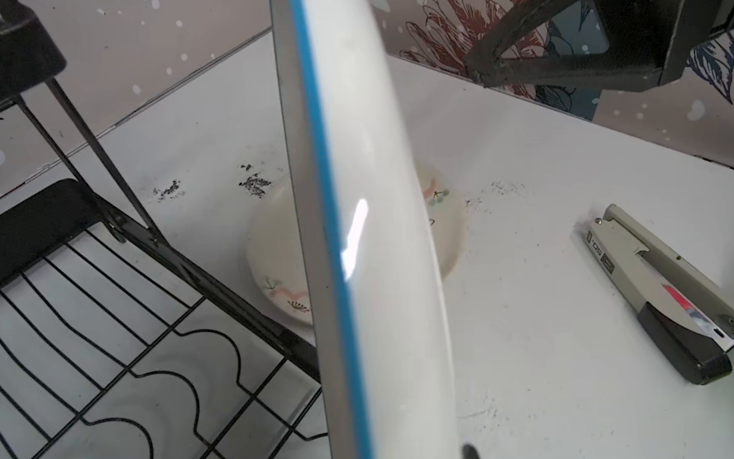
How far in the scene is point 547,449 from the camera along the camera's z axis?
0.886 ft

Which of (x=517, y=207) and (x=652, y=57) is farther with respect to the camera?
(x=517, y=207)

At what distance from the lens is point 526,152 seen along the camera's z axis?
0.451 m

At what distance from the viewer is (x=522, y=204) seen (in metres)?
0.405

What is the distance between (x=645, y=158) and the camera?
1.388ft

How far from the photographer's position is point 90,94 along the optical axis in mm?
562

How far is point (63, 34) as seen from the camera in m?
0.523

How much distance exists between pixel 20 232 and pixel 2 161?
19.2 cm

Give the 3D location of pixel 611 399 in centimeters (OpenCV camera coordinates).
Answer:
(18.0, 11.7, 28.1)

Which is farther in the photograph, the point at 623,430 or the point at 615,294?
the point at 615,294

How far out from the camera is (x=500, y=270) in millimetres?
360

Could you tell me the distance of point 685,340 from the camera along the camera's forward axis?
27.3 centimetres

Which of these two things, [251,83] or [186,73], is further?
[186,73]

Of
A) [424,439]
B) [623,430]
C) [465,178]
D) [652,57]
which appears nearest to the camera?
[424,439]

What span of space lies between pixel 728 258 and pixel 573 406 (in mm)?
213

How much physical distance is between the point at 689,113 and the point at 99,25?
28.33 inches

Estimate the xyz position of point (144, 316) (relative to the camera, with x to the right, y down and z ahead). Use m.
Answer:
(-0.171, 0.063, 0.357)

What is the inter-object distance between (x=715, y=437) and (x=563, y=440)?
10.7 cm

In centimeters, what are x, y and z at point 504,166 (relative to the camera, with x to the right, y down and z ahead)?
(15.4, -6.6, 44.2)

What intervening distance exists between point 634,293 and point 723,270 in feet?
0.345

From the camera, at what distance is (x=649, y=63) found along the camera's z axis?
0.149 metres

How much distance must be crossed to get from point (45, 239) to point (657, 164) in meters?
0.596

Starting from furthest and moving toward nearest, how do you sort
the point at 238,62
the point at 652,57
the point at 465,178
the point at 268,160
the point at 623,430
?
the point at 238,62, the point at 268,160, the point at 465,178, the point at 623,430, the point at 652,57
